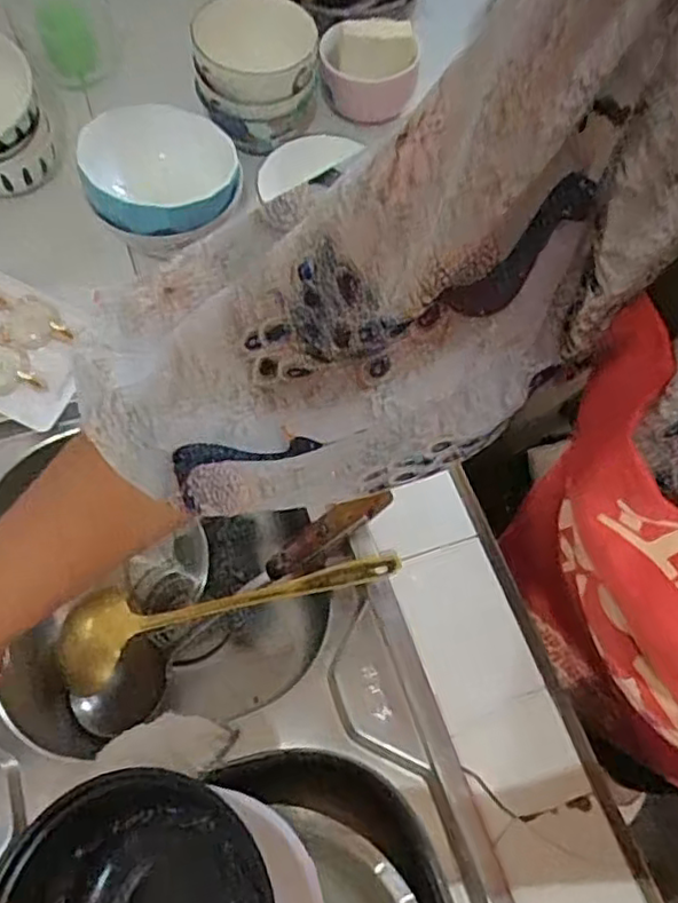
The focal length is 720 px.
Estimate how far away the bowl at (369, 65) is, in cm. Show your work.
Opposite edges: (371, 18), (371, 126)
Actual size ≈ 11.7 cm
Size in pixels = 126 − 18 = 108 px
Distance = focal length × actual size ÷ size in pixels = 720 × 11.7 ÷ 108 = 78.0 cm
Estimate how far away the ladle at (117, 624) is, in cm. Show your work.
Opposite edges: (65, 687), (393, 554)
Actual size ≈ 30.8 cm
Size in pixels = √((393 − 65)² + (687 − 554)²) = 354 px
Distance = focal length × actual size ÷ size in pixels = 720 × 30.8 ÷ 354 = 62.6 cm
